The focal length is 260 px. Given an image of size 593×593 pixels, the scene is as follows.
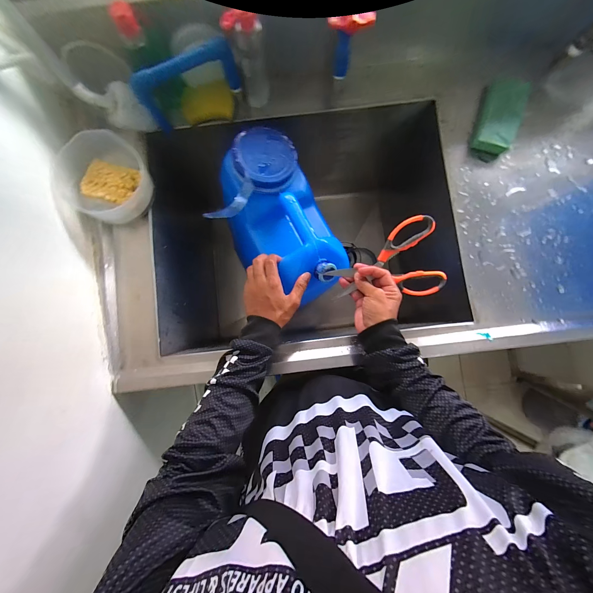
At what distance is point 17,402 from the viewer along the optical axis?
31.2 cm

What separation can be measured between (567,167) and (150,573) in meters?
0.86

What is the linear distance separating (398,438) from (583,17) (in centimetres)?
80.6

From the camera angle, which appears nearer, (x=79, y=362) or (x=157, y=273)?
(x=79, y=362)

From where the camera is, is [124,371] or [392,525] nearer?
[392,525]

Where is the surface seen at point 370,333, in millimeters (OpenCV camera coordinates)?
(117, 59, 406)

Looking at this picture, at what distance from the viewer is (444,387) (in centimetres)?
36.3

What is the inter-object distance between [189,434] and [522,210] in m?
0.71

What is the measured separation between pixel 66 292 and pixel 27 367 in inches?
5.53

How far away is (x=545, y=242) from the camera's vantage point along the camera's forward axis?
0.51 meters

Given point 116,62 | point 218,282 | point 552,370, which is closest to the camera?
point 116,62

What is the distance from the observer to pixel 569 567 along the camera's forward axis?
0.450 feet

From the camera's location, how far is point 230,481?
32.2 centimetres

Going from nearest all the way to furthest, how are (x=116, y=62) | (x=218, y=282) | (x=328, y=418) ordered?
(x=328, y=418)
(x=116, y=62)
(x=218, y=282)

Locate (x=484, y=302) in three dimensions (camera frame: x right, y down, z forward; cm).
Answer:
(36.1, 1.1, 49.6)

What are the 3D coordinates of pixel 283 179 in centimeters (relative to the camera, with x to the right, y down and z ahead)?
(-2.5, -22.1, 48.7)

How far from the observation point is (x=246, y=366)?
15.55 inches

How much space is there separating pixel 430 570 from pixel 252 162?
21.06 inches

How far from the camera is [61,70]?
1.335 feet

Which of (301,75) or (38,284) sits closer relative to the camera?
(38,284)

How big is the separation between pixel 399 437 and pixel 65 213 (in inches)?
24.49

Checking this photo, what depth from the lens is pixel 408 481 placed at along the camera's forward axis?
20.8 cm

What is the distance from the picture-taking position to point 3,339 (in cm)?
30.8
